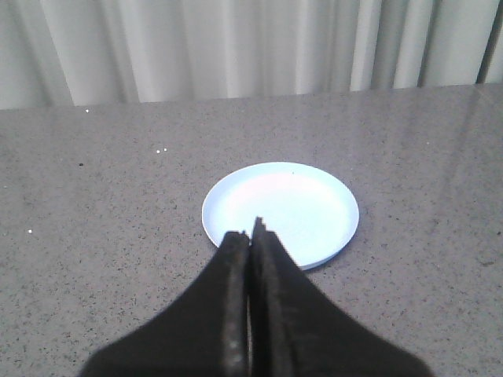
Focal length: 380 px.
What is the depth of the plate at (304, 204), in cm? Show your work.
Actual span ≈ 18.4 cm
Edges: (209, 191), (355, 230)
Span in pixels = √((355 - 209)² + (230 - 191)²) = 151 px
Distance = focal length · actual span / span in pixels = 380 · 18.4 / 151 = 46.3 cm
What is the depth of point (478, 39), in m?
0.709
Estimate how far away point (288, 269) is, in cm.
9.4
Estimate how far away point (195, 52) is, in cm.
71.2
